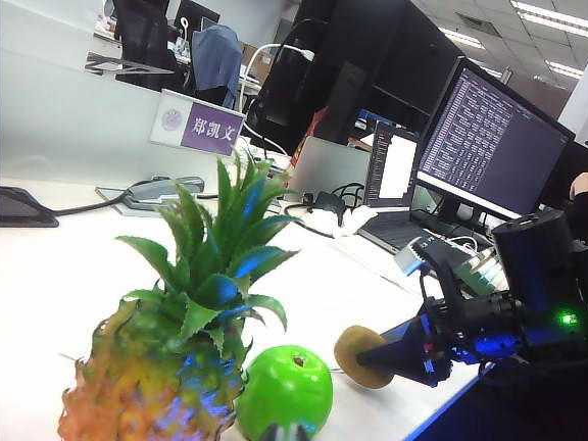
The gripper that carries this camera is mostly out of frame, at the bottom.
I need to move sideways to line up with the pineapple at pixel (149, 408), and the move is 8.8 centimeters left.
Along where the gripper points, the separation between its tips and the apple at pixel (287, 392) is 18.6 centimeters.
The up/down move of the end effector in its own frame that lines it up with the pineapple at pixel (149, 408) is 11.7 centimeters down.
